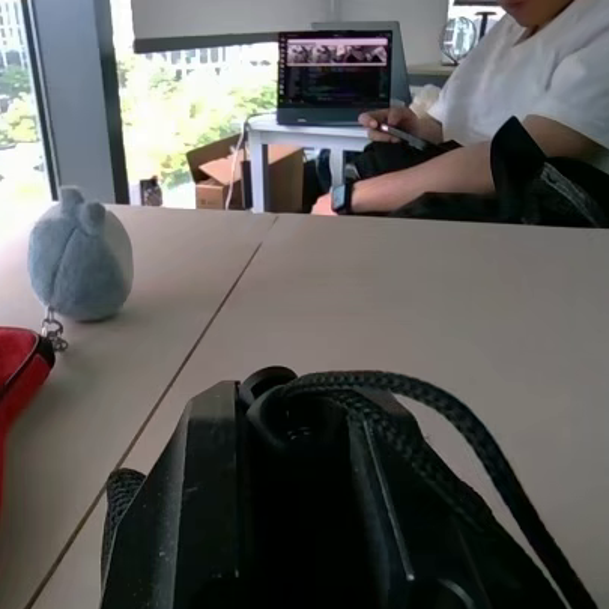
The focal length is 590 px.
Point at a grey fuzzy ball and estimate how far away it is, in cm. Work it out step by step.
Location: (80, 260)
Edge pixels: (32, 230), (129, 290)
Apparent size = sqrt((129 - 32)^2 + (290 - 230)^2) = 114 px
Real size ≈ 7.0 cm
Distance from the camera = focal length * real size / apparent size = 590 * 7.0 / 114 = 36.2 cm
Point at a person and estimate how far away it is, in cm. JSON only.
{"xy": [566, 90], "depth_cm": 77.3}
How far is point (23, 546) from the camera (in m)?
0.227
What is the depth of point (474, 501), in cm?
6.4
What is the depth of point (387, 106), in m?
1.115
